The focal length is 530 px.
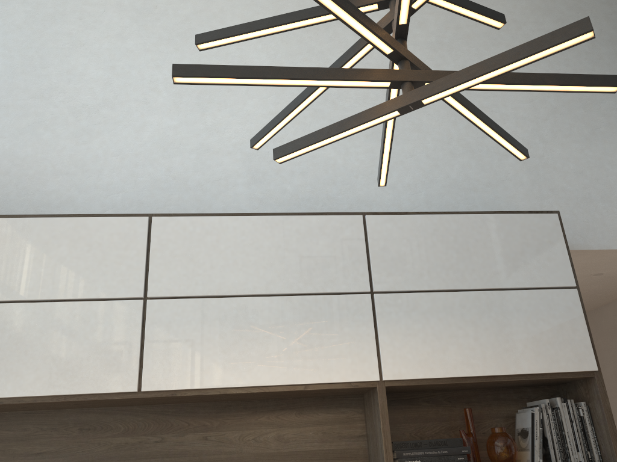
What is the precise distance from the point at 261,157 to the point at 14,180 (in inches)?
51.6

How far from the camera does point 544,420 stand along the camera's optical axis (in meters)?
2.39

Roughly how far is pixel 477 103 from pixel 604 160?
84 centimetres

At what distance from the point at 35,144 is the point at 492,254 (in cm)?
247

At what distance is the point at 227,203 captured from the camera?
2.90m

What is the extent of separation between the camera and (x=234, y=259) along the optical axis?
2.41 meters

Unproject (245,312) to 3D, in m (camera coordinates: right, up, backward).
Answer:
(-0.27, -0.36, -2.32)

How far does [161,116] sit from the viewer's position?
307cm

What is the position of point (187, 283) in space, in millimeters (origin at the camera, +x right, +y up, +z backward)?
(-533, -229, -2347)

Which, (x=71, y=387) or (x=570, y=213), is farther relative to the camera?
(x=570, y=213)

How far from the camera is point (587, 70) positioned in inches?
140

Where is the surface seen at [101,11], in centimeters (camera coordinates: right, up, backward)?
(-128, 137, -332)

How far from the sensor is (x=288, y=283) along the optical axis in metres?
2.40

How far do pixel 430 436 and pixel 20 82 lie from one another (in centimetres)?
293

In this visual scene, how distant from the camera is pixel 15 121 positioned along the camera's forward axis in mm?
2956

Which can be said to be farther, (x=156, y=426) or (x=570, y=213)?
(x=570, y=213)

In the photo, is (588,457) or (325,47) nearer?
(588,457)

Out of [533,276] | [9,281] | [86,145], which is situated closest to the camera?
[9,281]

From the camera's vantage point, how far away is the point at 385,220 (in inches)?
101

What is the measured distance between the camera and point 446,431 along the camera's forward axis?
254 cm

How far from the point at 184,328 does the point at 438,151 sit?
5.96ft

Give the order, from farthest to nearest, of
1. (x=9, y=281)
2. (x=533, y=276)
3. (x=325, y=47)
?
(x=325, y=47) > (x=533, y=276) > (x=9, y=281)

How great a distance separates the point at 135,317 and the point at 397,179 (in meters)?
1.62
